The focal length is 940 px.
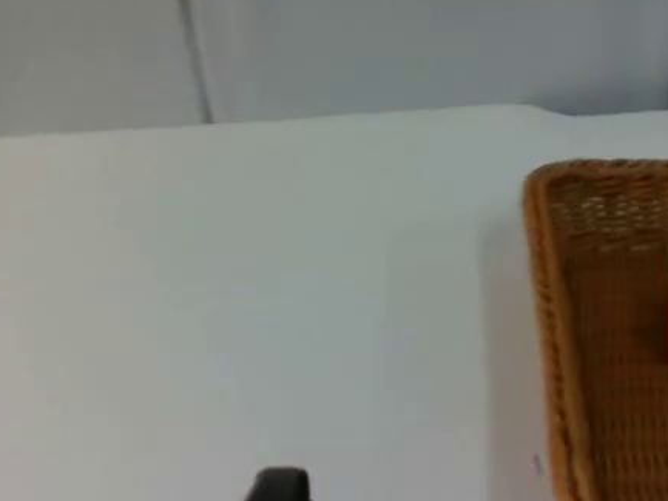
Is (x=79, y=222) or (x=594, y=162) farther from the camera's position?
(x=79, y=222)

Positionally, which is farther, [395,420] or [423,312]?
[423,312]

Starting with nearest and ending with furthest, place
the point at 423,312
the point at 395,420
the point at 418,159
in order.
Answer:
the point at 395,420, the point at 423,312, the point at 418,159

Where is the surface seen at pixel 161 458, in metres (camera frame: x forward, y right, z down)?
(0.537, -0.098, 0.119)

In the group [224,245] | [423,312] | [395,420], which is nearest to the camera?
[395,420]

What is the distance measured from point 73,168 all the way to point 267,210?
17.2 cm

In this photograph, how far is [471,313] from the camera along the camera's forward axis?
2.016 feet

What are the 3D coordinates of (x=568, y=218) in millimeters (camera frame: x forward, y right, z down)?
(628, 155, -21)

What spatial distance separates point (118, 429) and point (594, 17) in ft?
1.595

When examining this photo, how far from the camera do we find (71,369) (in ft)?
1.951

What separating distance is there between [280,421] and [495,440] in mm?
125

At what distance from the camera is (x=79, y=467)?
0.536 m

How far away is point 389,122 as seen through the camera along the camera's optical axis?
796 millimetres

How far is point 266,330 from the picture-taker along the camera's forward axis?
0.613 meters

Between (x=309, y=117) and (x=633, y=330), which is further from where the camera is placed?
(x=309, y=117)

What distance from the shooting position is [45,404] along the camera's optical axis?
573 mm

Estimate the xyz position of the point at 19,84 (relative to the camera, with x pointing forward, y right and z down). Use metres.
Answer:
(0.771, -0.253, -0.134)

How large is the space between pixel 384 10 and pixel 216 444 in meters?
0.377

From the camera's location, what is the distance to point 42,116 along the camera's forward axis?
0.793 meters

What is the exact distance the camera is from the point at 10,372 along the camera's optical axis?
23.47 inches

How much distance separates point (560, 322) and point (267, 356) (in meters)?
0.186

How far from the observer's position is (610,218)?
0.628 m

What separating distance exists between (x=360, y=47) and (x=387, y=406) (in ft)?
1.076
